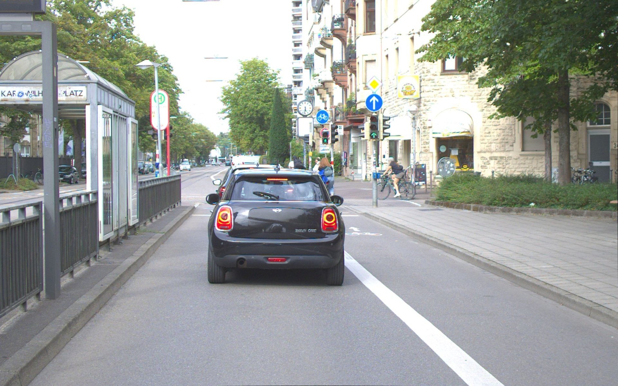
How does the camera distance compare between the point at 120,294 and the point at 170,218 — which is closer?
the point at 120,294

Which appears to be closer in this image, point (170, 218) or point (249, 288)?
point (249, 288)

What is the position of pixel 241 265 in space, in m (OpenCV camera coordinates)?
(-0.76, 0.89, 12.87)

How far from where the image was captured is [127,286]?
42.2ft

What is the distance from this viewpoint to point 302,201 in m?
13.0

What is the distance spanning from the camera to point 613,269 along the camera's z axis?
14.6 meters

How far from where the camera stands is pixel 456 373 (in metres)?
8.15

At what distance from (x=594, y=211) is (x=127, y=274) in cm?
1445

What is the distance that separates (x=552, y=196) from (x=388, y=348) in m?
18.3

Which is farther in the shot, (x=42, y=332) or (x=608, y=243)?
(x=608, y=243)

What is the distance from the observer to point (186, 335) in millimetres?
9716

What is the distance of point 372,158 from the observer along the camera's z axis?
7319cm

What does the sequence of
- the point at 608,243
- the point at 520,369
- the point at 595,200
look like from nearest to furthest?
the point at 520,369, the point at 608,243, the point at 595,200

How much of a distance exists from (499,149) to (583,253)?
31637 millimetres

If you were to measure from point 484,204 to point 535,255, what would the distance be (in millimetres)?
12816

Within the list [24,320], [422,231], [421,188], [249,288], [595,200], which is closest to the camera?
[24,320]

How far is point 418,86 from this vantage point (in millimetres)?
49326

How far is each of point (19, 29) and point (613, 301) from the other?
6.68m

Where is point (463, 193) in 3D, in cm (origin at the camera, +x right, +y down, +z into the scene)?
(467, 13, 3276)

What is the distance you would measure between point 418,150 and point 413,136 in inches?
91.8

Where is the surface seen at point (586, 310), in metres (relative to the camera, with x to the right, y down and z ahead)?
(2.96, 1.28, 11.71)

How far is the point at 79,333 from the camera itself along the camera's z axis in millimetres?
9249

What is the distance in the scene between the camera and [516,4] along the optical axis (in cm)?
2593
